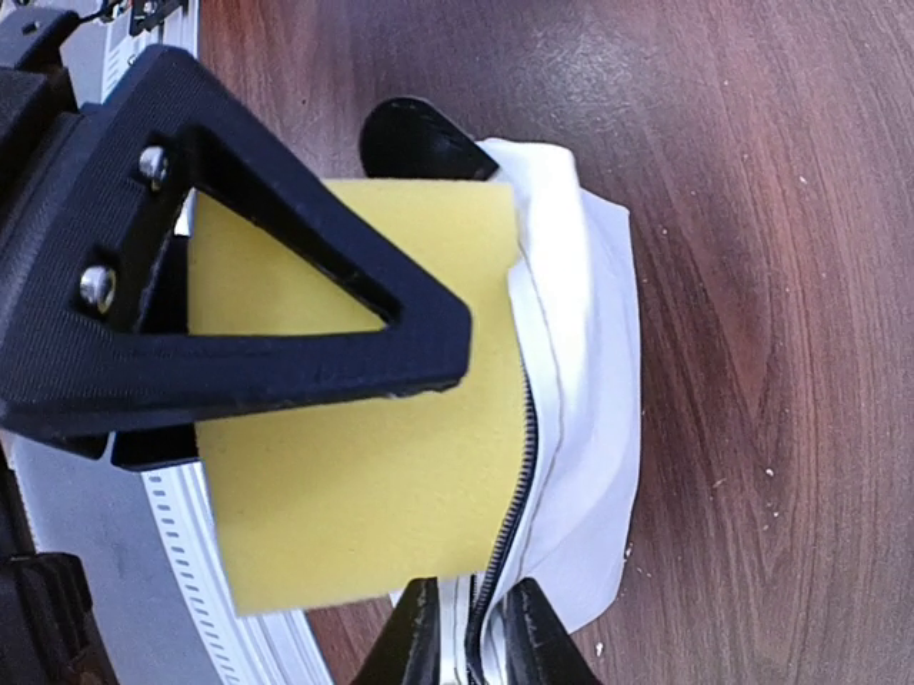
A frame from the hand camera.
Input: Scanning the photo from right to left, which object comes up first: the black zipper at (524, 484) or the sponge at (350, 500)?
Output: the black zipper
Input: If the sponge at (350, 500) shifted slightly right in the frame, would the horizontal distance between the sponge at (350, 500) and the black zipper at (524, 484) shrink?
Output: yes
